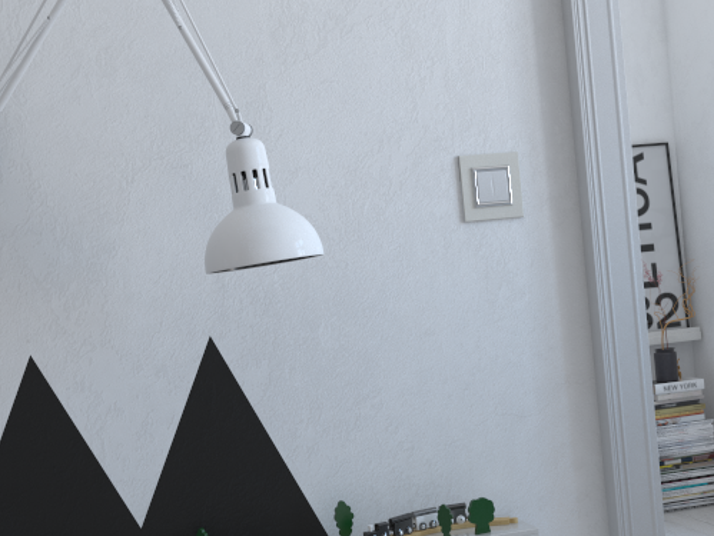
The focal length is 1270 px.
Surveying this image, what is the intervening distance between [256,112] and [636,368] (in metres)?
0.89

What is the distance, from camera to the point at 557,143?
252 centimetres

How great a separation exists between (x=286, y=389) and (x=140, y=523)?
0.36 m

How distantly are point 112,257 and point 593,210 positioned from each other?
923mm

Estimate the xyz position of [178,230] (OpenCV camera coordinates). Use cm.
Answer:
(-33, -7, 236)

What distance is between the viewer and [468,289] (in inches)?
97.5

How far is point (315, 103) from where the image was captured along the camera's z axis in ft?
7.95

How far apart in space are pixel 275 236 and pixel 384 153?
46cm

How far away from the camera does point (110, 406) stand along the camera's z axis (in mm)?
2323

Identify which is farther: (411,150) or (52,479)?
(411,150)

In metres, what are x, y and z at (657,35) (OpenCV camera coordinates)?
(1.34, -1.03, 5.65)

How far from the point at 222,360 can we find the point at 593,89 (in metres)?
0.89

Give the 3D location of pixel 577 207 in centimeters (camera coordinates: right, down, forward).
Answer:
(44, -12, 253)

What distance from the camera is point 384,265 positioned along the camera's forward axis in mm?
2440

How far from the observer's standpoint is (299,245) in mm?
2080

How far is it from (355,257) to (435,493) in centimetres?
48

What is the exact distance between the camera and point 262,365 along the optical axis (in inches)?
93.9

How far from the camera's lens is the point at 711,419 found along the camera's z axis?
5344 millimetres

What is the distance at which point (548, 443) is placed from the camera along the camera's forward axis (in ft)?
8.21

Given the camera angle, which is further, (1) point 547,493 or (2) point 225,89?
(1) point 547,493

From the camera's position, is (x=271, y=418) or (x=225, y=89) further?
(x=271, y=418)
